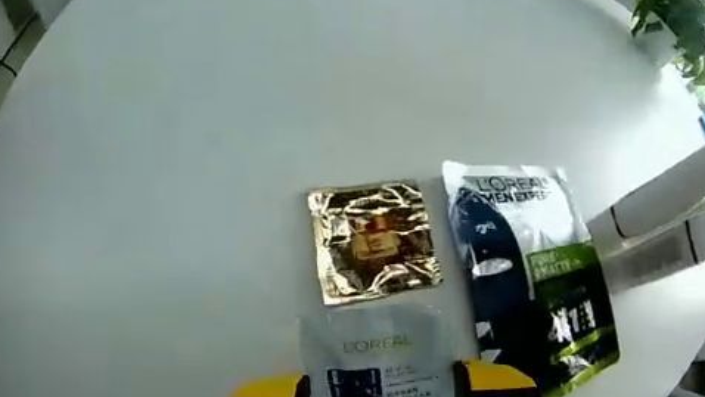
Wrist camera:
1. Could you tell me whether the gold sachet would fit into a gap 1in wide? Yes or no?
no
